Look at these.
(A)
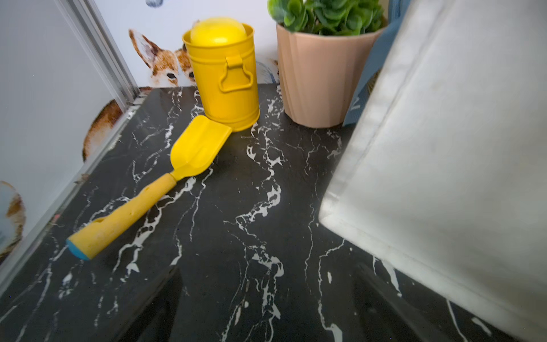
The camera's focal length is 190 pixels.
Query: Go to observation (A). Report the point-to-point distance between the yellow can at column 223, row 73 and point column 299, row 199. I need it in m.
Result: It comes to 0.166 m.
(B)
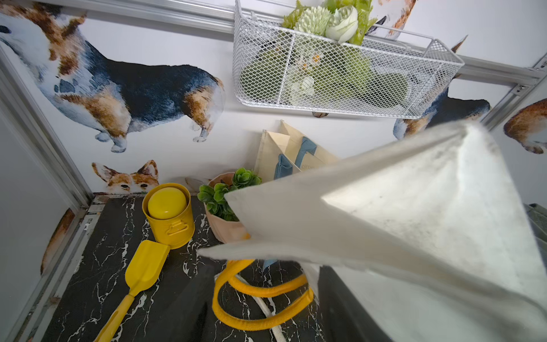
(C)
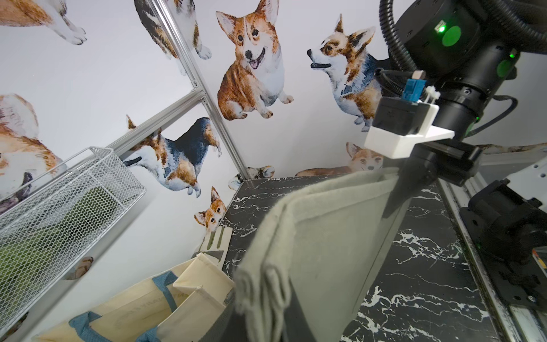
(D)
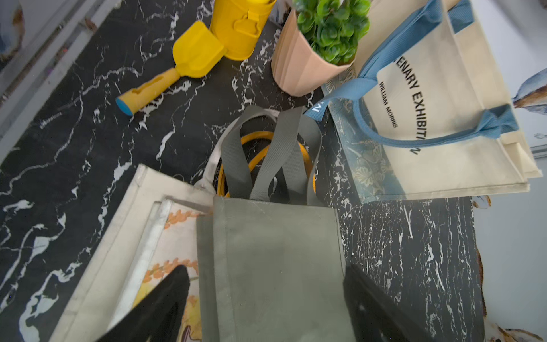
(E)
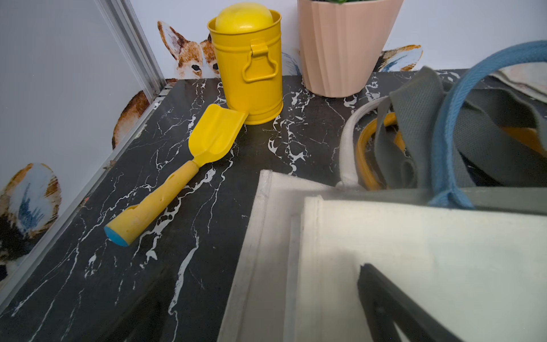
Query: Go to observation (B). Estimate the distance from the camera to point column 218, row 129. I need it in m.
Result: 0.464 m.
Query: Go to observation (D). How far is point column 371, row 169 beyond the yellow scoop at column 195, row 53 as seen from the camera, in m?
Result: My estimate is 0.096 m.
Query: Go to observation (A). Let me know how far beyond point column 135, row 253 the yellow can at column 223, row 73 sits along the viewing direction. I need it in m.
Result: Roughly 0.049 m.
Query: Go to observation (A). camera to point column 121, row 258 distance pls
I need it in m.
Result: Somewhere near 0.181 m.
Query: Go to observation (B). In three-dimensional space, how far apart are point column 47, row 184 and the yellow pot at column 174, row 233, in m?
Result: I get 0.282 m.
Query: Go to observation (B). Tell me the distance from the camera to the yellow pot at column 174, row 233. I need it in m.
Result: That's 0.403 m.
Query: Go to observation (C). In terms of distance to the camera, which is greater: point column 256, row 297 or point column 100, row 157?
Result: point column 100, row 157
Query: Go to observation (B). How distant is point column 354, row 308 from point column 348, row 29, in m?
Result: It's about 0.281 m.
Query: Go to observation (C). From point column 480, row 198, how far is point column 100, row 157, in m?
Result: It's about 0.770 m.
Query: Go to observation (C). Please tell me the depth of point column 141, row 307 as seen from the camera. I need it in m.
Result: About 0.357 m from the camera.
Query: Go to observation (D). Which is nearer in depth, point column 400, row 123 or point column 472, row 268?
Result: I'd say point column 400, row 123.
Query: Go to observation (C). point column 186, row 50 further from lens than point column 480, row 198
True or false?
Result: True.
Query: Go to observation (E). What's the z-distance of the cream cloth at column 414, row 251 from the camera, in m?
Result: About 0.101 m from the camera.
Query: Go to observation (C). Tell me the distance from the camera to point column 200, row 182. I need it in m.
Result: 0.735 m.
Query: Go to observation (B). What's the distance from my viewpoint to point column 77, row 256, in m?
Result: About 0.405 m.
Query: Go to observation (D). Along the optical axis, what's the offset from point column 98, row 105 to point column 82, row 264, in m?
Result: Close to -0.037 m.
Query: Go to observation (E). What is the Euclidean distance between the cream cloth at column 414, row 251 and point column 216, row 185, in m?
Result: The distance is about 0.185 m.
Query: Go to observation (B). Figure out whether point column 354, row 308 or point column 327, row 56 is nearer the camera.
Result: point column 354, row 308
